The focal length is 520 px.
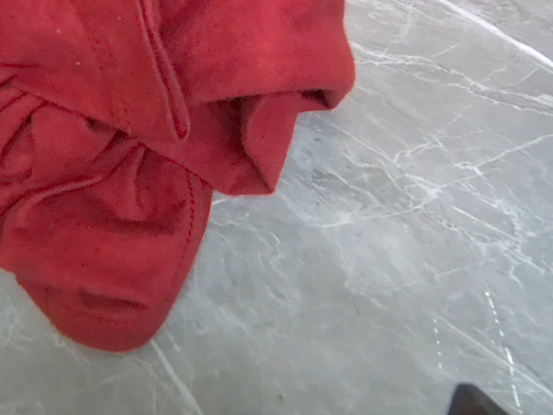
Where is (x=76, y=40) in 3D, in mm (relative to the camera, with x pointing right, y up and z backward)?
(-53, 41, -128)

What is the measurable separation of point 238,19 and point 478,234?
0.381 feet

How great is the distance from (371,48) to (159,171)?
125mm

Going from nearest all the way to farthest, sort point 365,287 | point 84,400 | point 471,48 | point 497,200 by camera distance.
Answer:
point 84,400
point 365,287
point 497,200
point 471,48

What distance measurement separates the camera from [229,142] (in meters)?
0.187

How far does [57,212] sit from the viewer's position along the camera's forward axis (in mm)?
170

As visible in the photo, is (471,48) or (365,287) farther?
(471,48)

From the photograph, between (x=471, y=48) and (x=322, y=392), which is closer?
(x=322, y=392)

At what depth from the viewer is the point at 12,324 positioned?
0.176 meters

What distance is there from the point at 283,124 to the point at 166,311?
7.1 cm

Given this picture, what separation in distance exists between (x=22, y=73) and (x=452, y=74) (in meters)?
0.185

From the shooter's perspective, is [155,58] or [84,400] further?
[84,400]

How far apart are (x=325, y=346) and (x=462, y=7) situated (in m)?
0.182

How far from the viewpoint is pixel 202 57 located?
146 millimetres

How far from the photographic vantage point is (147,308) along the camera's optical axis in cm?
16.1

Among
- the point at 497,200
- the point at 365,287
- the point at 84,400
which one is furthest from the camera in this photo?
the point at 497,200

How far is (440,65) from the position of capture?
9.81 inches

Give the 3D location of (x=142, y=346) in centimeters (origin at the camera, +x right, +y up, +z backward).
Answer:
(-4.4, -4.1, -17.2)

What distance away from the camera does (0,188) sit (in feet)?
0.562

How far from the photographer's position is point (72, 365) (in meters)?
0.171

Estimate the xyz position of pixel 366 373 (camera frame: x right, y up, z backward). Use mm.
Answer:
(26, -46, -177)

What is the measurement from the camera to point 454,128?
230 mm

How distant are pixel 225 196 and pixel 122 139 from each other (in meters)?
0.048
